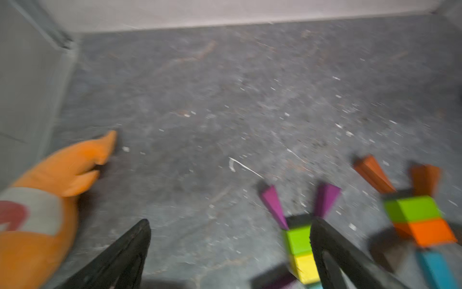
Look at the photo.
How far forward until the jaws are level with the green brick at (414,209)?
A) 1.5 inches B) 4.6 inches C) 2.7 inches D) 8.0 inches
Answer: B)
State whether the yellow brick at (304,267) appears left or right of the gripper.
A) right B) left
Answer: A)
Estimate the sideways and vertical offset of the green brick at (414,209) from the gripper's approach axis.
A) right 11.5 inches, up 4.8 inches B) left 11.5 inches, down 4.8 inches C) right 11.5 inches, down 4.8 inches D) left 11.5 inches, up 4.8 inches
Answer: C)
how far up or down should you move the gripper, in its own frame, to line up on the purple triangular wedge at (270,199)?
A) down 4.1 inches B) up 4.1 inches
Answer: A)
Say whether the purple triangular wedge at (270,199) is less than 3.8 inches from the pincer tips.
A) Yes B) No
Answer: B)
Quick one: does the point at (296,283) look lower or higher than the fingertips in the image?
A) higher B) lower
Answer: B)
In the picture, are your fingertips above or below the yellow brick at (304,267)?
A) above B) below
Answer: A)
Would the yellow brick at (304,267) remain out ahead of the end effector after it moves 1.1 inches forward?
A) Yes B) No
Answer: A)
